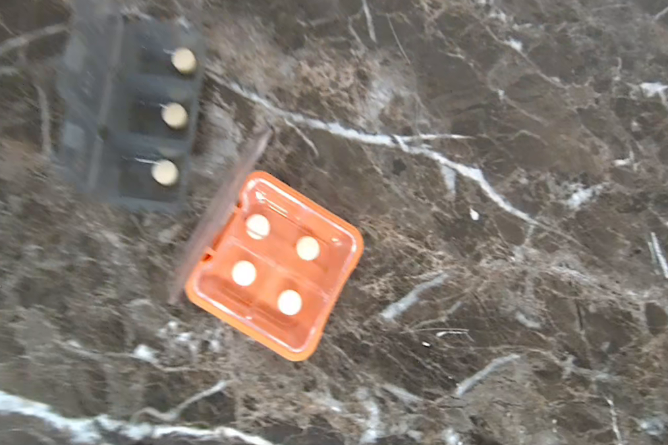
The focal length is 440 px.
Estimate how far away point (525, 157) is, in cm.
26.0
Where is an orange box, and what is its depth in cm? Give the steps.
Location: (275, 264)
Opposite edges: (212, 205), (344, 285)
Span in pixels = √((344 − 212)² + (285 − 205)²) = 154 px
Actual span ≈ 7.4 cm
Depth = focal length × actual span ÷ span in pixels = 440 × 7.4 ÷ 154 = 21.1 cm
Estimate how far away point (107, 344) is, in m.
0.210
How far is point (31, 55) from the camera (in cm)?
22.7
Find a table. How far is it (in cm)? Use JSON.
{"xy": [576, 234], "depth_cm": 25.7}
